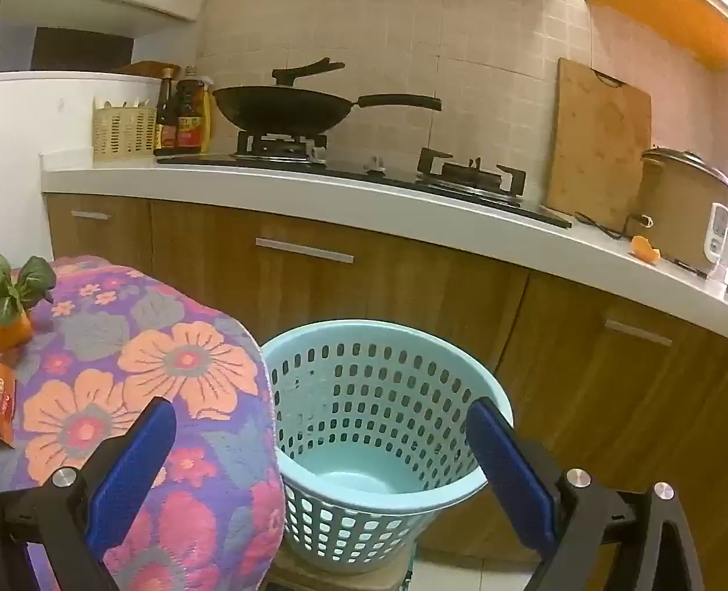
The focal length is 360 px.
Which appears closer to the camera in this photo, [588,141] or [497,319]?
[497,319]

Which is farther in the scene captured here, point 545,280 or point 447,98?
point 447,98

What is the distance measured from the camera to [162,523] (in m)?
0.123

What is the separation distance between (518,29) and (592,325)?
2.762 ft

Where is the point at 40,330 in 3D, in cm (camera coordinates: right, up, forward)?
(-29.0, -3.0, 22.3)

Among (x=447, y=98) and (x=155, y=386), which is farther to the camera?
(x=447, y=98)

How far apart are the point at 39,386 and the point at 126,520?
7.99 inches

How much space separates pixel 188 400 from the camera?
0.199 m

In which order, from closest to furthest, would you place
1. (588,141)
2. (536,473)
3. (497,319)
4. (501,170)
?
(536,473)
(497,319)
(501,170)
(588,141)

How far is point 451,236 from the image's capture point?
1.372ft

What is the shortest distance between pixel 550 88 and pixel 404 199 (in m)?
0.751

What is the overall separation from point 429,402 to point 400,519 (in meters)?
0.206

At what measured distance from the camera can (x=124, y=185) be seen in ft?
1.642

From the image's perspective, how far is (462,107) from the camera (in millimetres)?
858

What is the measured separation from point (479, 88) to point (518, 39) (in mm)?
210

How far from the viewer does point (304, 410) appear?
44.8 centimetres

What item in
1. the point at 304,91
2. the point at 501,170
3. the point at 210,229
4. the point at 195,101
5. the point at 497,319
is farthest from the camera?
the point at 195,101

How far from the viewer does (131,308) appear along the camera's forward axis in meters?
0.284

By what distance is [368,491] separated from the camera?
47.8cm

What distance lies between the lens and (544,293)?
42.7 centimetres

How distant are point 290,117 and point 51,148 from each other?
1.946 ft

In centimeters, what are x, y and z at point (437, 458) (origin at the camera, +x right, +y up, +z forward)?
(10.0, -21.0, 42.6)

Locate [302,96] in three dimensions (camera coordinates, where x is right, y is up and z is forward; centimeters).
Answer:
(-10.8, 38.0, 59.8)
